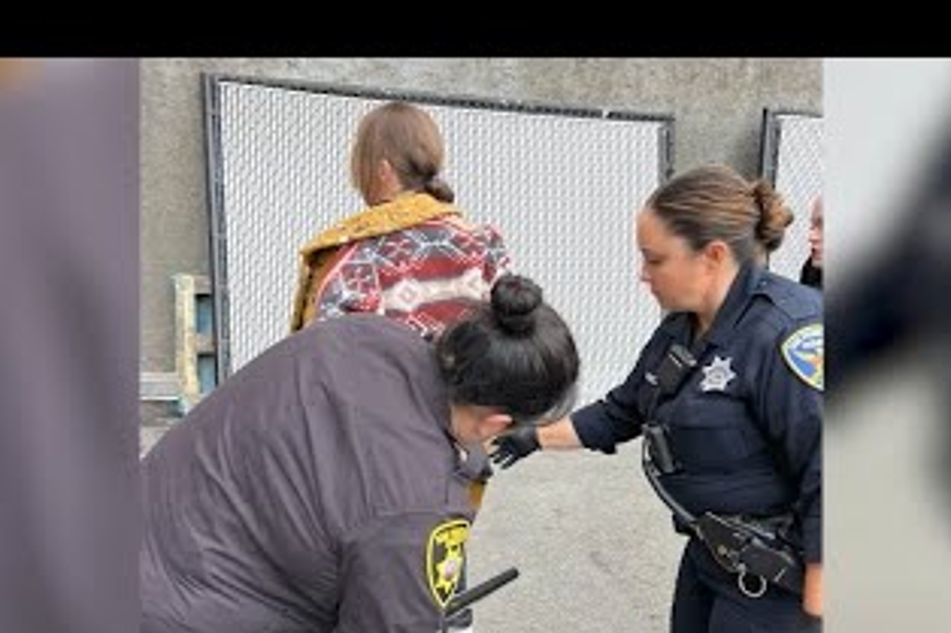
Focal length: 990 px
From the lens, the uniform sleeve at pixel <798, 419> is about 1.92 m away.
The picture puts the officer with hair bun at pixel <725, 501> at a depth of 2.11 m.
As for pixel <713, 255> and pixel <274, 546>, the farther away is pixel <713, 255>.
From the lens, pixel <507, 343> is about 1.85 m away.
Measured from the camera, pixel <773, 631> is 2.10 m away.
